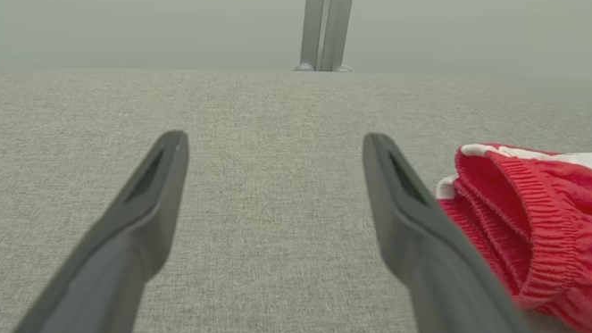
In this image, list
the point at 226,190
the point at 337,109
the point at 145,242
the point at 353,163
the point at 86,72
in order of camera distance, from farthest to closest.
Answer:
the point at 86,72 → the point at 337,109 → the point at 353,163 → the point at 226,190 → the point at 145,242

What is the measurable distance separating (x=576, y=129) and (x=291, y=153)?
0.269 m

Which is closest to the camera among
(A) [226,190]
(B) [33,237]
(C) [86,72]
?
(B) [33,237]

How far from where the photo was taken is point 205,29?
28.85 inches

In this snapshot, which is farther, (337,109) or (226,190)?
(337,109)

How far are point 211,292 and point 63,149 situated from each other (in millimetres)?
168

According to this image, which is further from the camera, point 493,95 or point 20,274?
point 493,95

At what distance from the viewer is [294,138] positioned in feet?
1.132

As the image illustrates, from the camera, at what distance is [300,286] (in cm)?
23.9

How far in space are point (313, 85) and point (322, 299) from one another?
25.7 centimetres

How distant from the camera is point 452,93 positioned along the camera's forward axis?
1.485 feet

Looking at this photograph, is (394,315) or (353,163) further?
(353,163)

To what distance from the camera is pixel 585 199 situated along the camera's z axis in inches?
9.24

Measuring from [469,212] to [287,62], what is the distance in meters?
0.577

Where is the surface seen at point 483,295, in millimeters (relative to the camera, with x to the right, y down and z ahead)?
(29, 20, 72)

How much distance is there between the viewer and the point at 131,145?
1.046 ft

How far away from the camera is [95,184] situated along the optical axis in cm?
28.2

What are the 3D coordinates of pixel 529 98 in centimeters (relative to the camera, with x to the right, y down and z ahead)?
(23.9, -7.1, 45.8)

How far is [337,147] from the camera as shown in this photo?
1.113 feet

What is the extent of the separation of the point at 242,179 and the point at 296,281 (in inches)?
3.41

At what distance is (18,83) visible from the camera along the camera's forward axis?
0.396 metres

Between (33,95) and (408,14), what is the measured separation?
2.047 ft

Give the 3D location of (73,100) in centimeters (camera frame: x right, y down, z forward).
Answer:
(-19.9, -5.9, 37.2)
